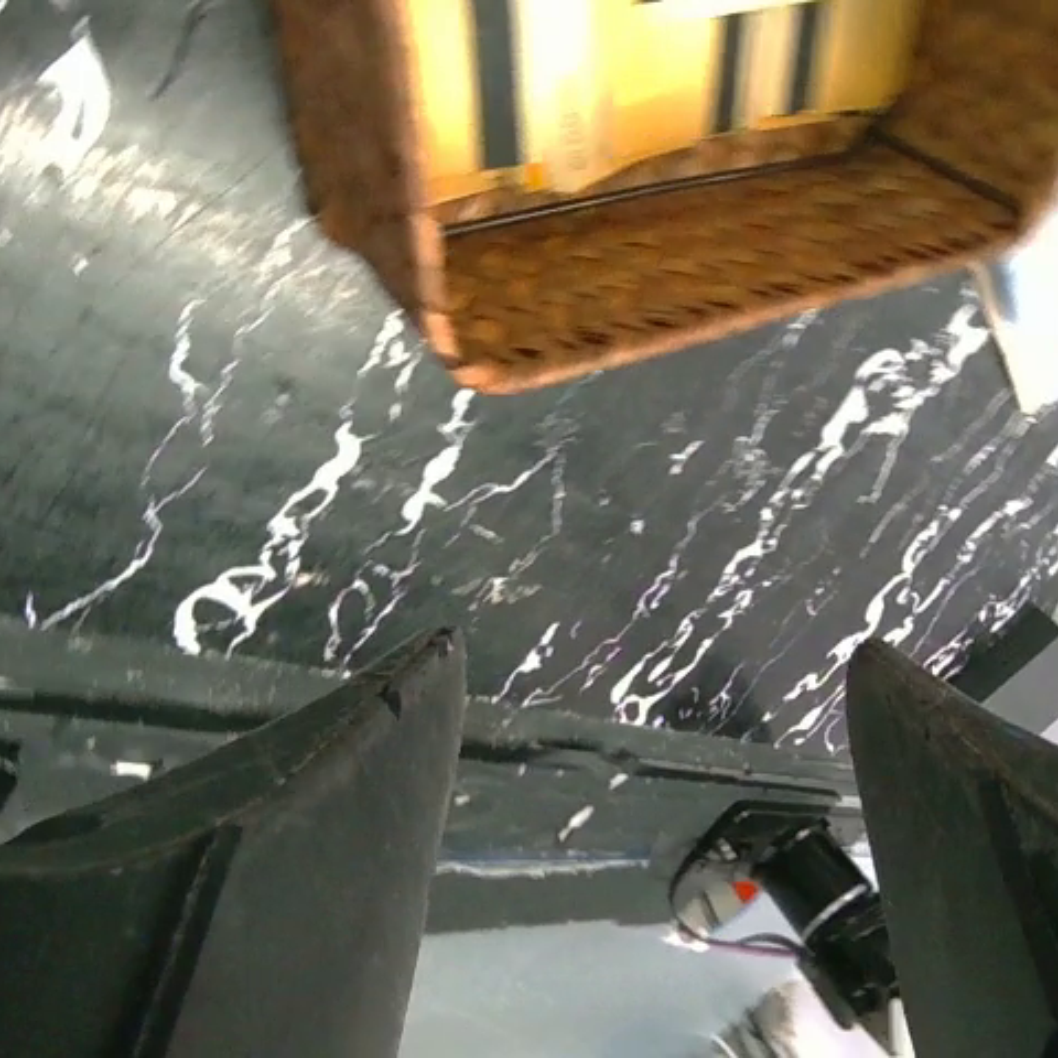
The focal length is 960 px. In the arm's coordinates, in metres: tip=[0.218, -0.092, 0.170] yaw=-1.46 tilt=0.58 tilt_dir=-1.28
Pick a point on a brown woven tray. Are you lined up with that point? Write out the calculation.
Brown woven tray: pixel (563, 287)
Where the gripper would land: (325, 244)
Offset right in the image ≈ 0.045 m
Offset up in the image ≈ -0.005 m
Image right, in the arm's axes = (cos(yaw), sin(yaw)) = (cos(-1.46), sin(-1.46)) = (0.111, -0.994)
Image up, in the arm's axes = (-sin(yaw), cos(yaw)) = (0.994, 0.111)
Move = offset right × image right + offset up × image up = 0.045 × (0.111, -0.994) + (-0.005) × (0.994, 0.111) = (0.000, -0.045) m
New position = tip + move = (0.218, -0.092) + (0.000, -0.045) = (0.218, -0.137) m
Length of the move = √(0.000² + (-0.045)²) = 0.045 m
Lined up (within 0.02 m)? 0.045 ≥ 0.02, so no
